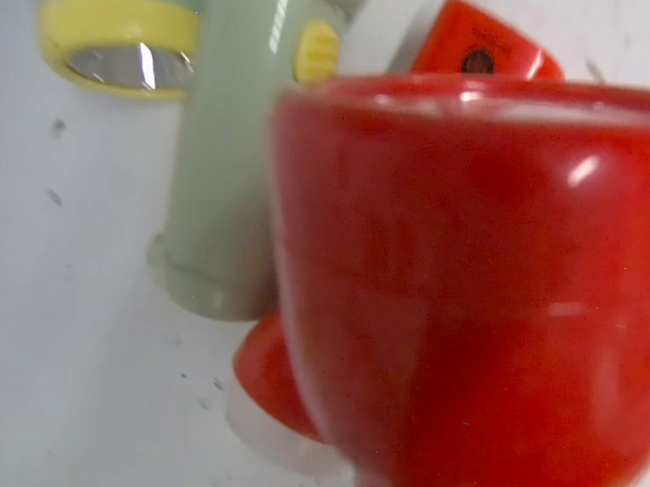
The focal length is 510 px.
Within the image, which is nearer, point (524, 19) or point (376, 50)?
point (524, 19)

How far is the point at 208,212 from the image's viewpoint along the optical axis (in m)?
0.152

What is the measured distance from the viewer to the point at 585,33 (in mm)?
132

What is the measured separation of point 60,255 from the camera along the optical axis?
23.2 centimetres

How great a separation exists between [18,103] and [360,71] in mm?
139

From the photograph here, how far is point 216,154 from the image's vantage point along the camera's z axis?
149 millimetres

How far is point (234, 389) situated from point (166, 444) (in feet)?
0.300

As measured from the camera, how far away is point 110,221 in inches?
8.61

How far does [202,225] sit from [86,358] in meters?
0.107

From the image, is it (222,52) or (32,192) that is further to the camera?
(32,192)

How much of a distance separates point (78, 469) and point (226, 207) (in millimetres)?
149

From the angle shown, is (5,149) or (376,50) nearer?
(376,50)

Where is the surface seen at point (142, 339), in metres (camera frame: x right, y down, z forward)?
(-0.064, 0.035, 0.215)

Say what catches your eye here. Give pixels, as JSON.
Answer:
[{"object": "red flashlight", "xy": [503, 293]}]

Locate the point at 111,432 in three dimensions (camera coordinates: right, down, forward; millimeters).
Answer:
(-80, 71, 226)

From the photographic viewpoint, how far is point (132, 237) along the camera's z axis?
0.702 feet

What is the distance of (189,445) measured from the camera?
20.8 cm

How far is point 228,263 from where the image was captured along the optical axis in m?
0.153
